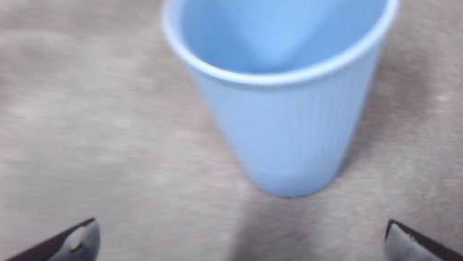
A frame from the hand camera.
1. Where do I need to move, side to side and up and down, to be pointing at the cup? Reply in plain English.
Approximately 1.6 centimetres to the right and 5.9 centimetres up.
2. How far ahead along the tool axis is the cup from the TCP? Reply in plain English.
8.7 centimetres from the fingertips.
